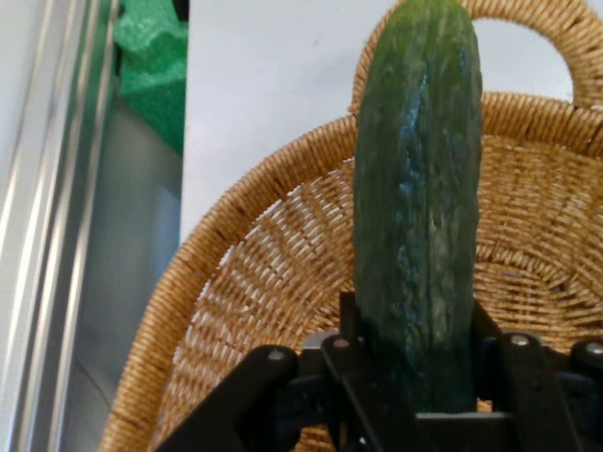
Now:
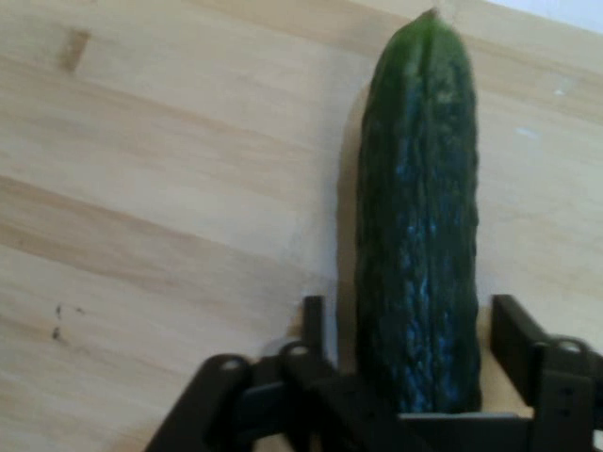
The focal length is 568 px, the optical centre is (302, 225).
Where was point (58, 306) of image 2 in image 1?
out of view
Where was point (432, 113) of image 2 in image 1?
moved
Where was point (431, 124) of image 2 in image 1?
moved
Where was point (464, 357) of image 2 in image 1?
moved
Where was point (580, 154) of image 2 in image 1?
out of view
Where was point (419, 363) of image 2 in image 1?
moved
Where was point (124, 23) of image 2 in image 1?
out of view
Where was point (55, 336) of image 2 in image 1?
out of view
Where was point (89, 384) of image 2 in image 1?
out of view
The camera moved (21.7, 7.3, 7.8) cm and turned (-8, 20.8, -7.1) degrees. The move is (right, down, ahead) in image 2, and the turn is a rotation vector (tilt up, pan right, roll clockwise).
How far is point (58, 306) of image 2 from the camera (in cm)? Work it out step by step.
Match in image 1: out of view, so can't triangulate
Depth ≈ 20.8 cm
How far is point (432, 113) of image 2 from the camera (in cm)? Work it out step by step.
Match in image 1: it moved, so can't triangulate
Depth ≈ 17.5 cm
